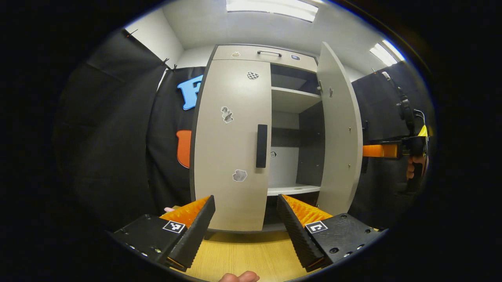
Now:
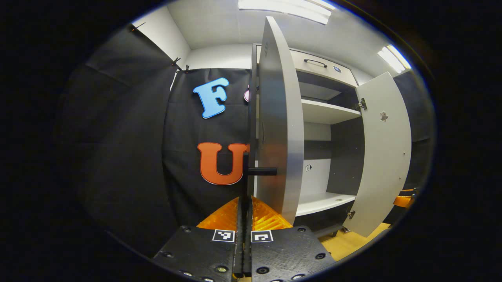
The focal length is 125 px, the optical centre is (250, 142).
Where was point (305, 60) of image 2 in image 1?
[258, 52]
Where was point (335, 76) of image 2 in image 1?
[292, 64]
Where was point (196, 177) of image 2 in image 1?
[173, 161]
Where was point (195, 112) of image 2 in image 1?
[177, 104]
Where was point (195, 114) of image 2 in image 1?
[177, 106]
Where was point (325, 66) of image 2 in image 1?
[280, 55]
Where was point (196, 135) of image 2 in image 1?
[176, 124]
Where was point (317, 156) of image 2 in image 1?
[284, 144]
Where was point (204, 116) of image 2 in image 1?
[184, 107]
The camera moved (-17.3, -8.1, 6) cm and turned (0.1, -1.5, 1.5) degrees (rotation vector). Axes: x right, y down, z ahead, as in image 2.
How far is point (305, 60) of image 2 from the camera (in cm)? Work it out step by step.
Same point in image 1: (258, 52)
Lens distortion: too large to triangulate
Depth by eye ≈ 34.5 cm
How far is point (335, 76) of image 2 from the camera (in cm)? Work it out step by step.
Same point in image 1: (292, 64)
Lens distortion: too large to triangulate
Depth by eye ≈ 35.8 cm
